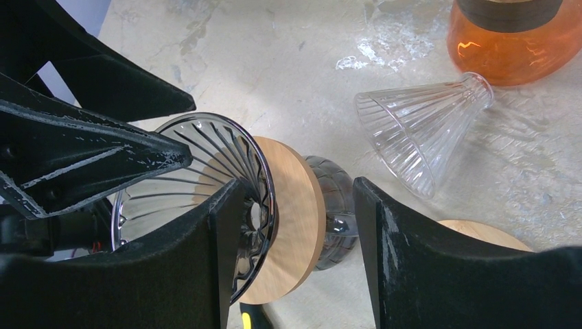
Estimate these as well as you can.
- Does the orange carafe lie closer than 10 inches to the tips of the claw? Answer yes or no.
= Yes.
